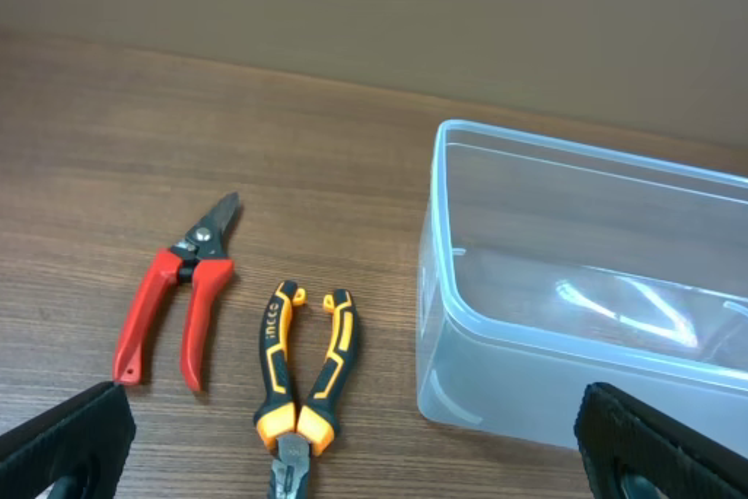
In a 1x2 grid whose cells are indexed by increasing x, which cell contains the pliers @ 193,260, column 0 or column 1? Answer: column 0
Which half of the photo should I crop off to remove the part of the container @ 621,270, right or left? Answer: right
